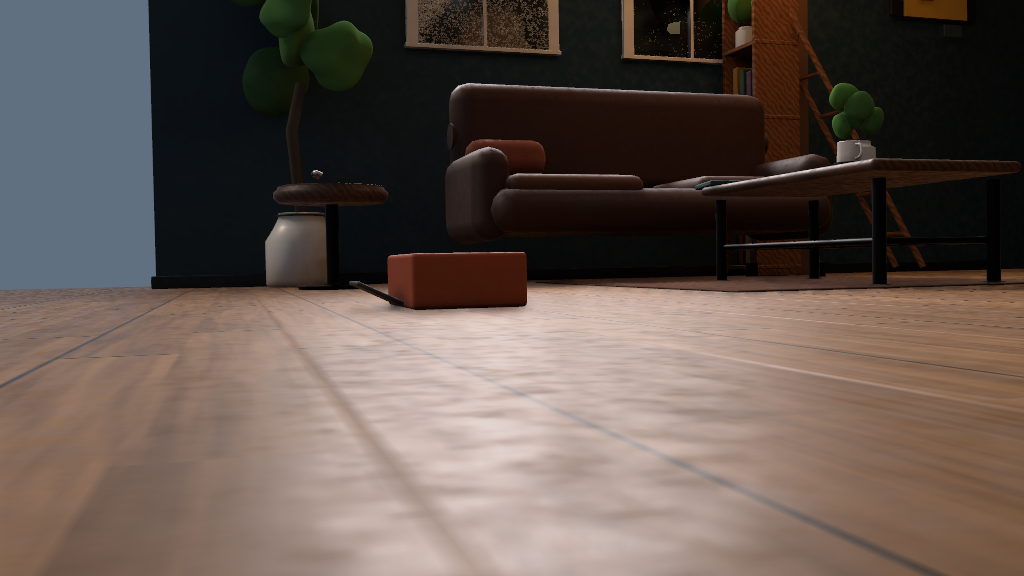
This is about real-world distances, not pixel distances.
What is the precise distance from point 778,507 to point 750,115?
5716mm

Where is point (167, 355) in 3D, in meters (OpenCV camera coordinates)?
(-0.475, 0.093, 1.246)

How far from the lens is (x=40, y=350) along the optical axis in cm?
136.2

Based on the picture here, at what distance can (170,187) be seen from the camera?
18.866 feet

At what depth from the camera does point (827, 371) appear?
0.942 metres

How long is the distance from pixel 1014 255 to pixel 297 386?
821.2 centimetres

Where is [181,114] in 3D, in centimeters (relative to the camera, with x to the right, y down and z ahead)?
(-210.4, -110.5, 576.1)

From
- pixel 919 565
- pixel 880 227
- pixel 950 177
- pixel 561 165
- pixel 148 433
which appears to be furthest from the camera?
pixel 561 165

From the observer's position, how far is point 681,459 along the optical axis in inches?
21.13

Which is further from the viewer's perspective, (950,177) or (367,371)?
(950,177)

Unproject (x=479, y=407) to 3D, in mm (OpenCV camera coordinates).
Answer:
(-27, 98, 745)

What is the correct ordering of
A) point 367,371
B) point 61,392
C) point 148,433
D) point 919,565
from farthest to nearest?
point 367,371, point 61,392, point 148,433, point 919,565

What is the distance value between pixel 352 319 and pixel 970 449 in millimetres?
1601

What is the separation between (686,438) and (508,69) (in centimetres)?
602.1

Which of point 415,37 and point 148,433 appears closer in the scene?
point 148,433

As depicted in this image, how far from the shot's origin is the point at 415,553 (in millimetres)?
370

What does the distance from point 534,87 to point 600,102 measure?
419 millimetres

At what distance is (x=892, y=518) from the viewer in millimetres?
408

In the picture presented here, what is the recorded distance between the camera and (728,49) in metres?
6.674

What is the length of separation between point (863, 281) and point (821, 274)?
4.195ft

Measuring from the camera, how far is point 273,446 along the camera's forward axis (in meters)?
0.597

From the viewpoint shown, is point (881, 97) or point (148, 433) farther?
point (881, 97)

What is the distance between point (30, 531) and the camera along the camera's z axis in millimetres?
411
